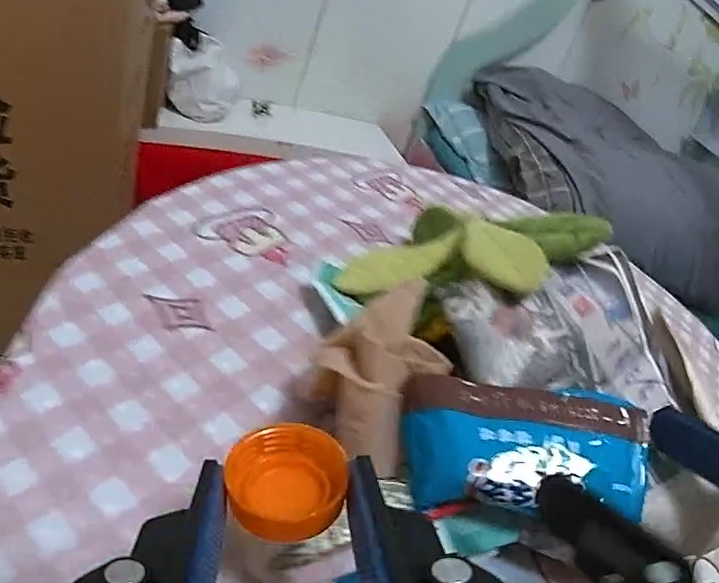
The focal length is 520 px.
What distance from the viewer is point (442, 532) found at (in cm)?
15.4

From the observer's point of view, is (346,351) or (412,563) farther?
(346,351)

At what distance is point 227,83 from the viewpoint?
1184mm

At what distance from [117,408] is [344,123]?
4.566ft

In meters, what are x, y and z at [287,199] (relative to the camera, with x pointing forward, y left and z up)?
(0.322, 0.045, 0.059)

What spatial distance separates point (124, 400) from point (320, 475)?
0.091m

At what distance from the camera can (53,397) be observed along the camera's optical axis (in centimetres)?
15.8

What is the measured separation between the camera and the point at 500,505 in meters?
0.153

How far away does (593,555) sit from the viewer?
0.335 ft

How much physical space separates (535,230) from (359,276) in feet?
0.280

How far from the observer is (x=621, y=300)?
0.665 ft

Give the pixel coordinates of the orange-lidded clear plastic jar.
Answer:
[285,485]

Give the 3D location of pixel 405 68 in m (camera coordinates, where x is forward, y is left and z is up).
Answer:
(1.438, -0.155, 0.669)

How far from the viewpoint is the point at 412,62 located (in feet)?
4.693

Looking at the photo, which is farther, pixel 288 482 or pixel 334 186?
pixel 334 186

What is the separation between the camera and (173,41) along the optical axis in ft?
3.447

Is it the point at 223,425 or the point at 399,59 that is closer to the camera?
the point at 223,425

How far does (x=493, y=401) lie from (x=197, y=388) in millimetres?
108
